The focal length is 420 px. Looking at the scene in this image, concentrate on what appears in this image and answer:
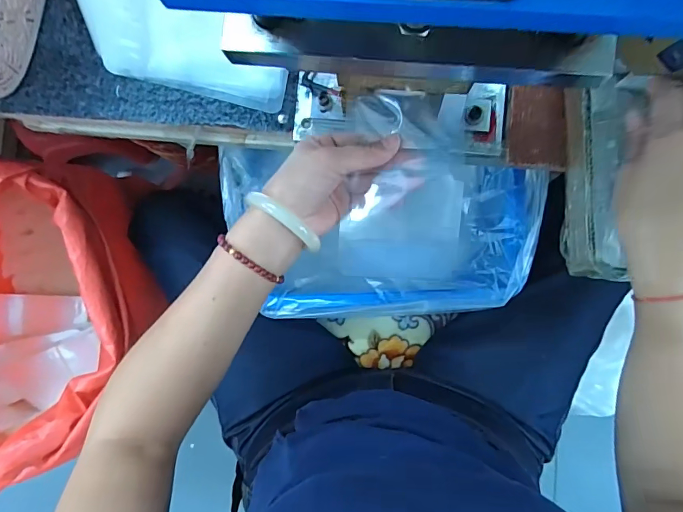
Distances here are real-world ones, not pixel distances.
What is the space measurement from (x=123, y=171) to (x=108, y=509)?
0.97m

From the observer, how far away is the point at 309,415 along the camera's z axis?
0.45 metres

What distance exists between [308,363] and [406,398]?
0.635 feet

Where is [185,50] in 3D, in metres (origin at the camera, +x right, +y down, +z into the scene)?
(-0.148, -0.196, 0.405)

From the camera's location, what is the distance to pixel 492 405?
20.49 inches

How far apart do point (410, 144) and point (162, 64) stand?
25.4cm

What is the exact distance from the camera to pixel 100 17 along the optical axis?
38.7 centimetres

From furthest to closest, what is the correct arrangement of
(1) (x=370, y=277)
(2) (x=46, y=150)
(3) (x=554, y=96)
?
(2) (x=46, y=150) > (1) (x=370, y=277) > (3) (x=554, y=96)

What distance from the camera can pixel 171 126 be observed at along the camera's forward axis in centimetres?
42.3

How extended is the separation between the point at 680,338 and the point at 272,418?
0.42 metres

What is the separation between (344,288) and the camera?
579 millimetres

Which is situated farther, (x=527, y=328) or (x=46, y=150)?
(x=46, y=150)

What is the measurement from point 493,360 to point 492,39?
39.5 centimetres

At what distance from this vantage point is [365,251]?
573 millimetres

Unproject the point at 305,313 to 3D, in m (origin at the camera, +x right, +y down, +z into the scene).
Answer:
(-0.047, 0.075, 0.550)

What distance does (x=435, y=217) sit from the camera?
553 mm

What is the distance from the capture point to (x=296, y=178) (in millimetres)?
315

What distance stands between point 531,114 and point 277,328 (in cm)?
41.6

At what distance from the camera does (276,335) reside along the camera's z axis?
23.86 inches

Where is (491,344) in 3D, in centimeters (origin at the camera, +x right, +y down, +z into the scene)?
(19.1, 11.3, 54.1)

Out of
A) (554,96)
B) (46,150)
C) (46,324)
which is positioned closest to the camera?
(554,96)
